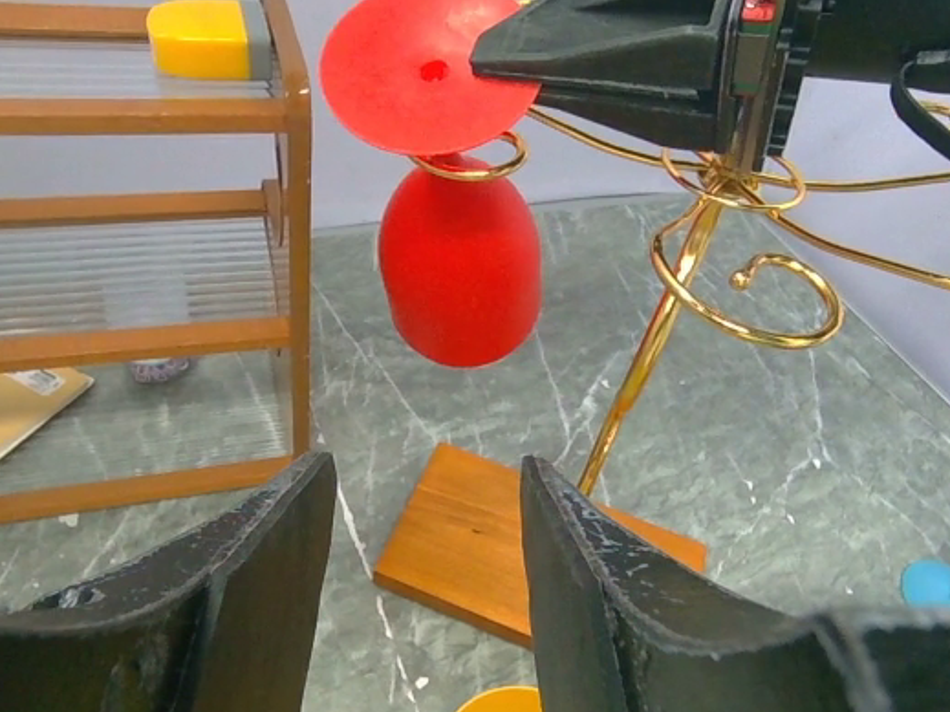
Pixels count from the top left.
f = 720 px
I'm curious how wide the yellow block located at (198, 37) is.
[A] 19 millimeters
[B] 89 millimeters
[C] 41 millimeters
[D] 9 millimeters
[C] 41 millimeters

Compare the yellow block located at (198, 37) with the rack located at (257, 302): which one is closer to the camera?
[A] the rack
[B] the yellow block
[B] the yellow block

